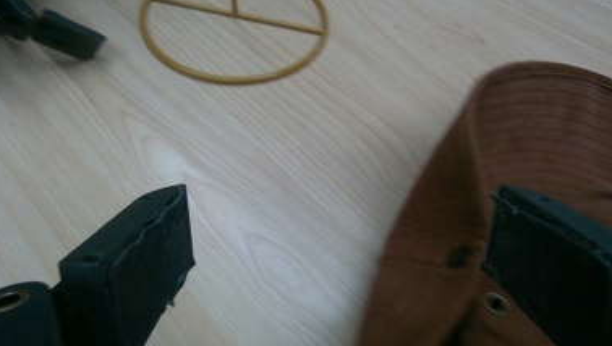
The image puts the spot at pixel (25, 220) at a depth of 200 millimetres.
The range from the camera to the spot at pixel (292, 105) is 264 millimetres.
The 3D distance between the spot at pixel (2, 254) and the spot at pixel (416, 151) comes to 260 millimetres.
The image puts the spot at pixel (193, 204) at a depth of 216 millimetres.
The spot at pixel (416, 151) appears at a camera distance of 254 millimetres.
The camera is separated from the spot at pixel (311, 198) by 226 millimetres.
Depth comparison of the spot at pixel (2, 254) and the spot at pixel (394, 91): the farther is the spot at pixel (394, 91).
